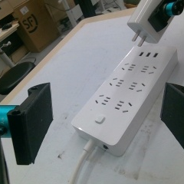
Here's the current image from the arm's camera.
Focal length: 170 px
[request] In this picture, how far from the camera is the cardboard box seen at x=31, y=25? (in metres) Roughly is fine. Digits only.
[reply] 2.33
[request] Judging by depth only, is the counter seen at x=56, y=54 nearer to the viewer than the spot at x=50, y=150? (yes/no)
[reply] No
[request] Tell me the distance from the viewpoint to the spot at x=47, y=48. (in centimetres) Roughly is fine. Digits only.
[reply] 252
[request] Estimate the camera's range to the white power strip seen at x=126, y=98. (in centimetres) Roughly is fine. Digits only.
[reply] 25
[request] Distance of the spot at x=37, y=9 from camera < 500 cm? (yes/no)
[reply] Yes
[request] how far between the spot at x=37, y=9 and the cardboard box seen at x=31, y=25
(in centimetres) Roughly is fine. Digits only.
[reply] 25
